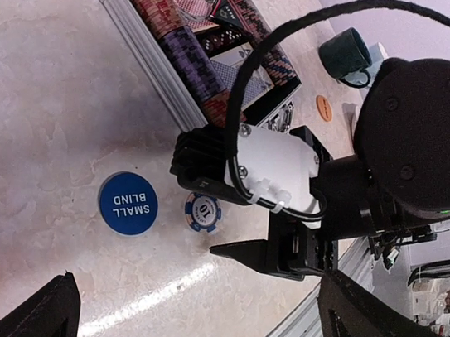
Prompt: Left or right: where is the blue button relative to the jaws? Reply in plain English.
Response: Should be left.

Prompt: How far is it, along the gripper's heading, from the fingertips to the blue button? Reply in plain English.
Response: Around 119 mm forward.

